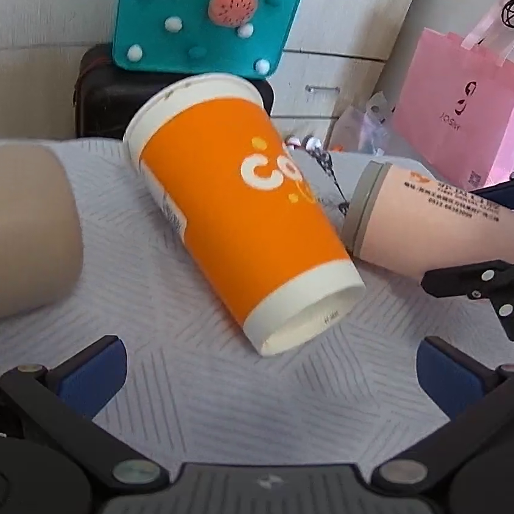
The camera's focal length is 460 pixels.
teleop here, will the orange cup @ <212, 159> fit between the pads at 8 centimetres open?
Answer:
yes
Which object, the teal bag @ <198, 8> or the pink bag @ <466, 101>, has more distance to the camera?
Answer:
Comparing how far the teal bag @ <198, 8> and the pink bag @ <466, 101> are from the camera, the farther is the pink bag.
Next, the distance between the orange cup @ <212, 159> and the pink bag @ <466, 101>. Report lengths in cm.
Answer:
The actual distance between the orange cup @ <212, 159> and the pink bag @ <466, 101> is close to 75.8 centimetres.
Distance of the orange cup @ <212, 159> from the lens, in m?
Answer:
Looking through the camera, the orange cup @ <212, 159> is about 0.209 metres away.
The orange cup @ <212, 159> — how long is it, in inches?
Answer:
The maximum extent of the orange cup @ <212, 159> is roughly 5.9 inches.
